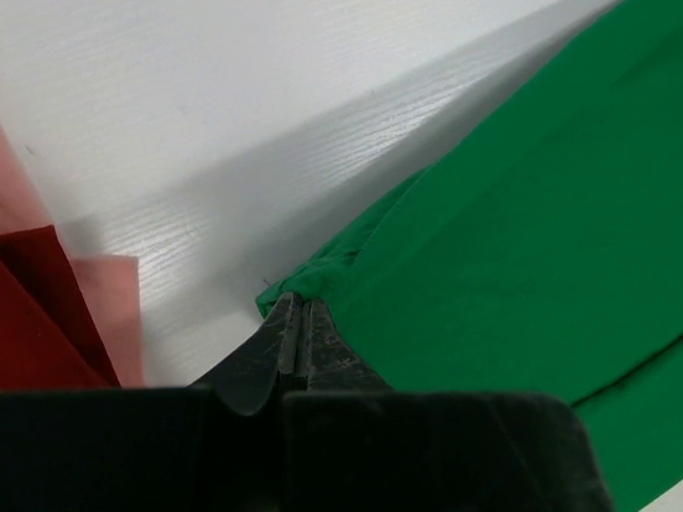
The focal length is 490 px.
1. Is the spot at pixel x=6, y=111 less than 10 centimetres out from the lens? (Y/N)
N
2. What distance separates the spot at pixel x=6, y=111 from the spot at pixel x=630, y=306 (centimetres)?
36.8 centimetres
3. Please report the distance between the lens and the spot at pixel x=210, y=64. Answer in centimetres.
24.8 centimetres
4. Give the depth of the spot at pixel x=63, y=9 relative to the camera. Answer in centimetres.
23.0 centimetres
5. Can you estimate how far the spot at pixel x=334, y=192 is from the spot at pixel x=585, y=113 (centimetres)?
15.2 centimetres
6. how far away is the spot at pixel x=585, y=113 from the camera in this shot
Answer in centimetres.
28.0 centimetres
